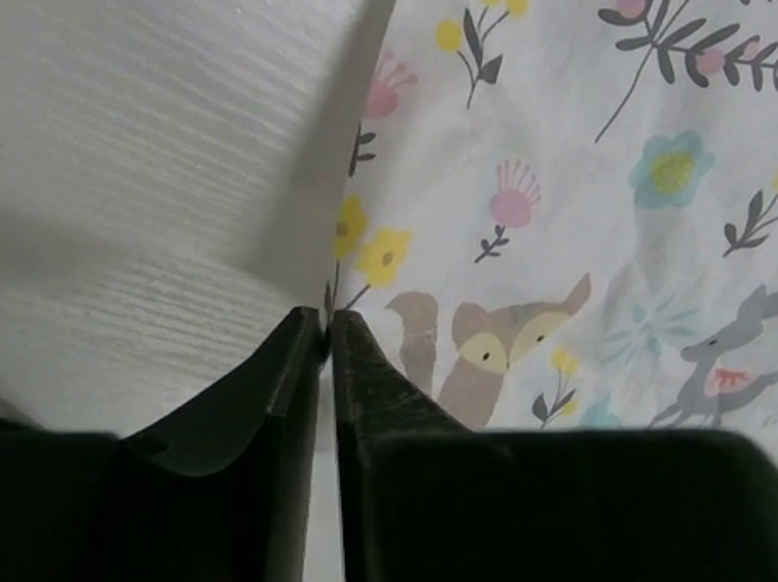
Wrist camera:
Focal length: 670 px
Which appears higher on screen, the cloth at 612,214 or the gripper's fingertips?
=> the cloth at 612,214
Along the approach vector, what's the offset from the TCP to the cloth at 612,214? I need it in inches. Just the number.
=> 2.3
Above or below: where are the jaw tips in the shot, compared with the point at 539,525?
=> above
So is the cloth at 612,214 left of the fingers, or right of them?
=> right
